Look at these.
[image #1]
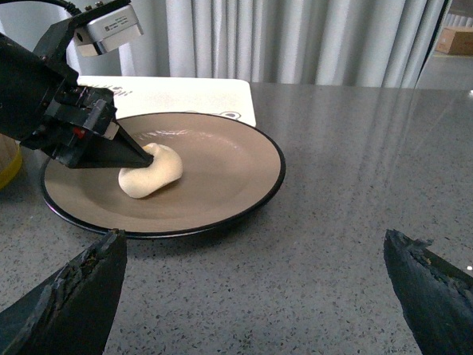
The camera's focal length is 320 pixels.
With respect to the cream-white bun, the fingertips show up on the right side of the frame.
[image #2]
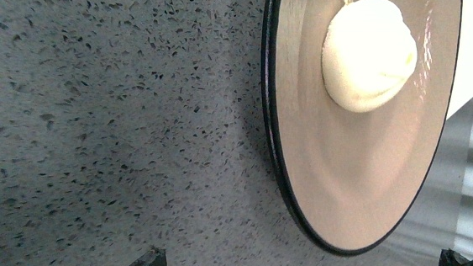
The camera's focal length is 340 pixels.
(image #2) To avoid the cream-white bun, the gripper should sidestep left.
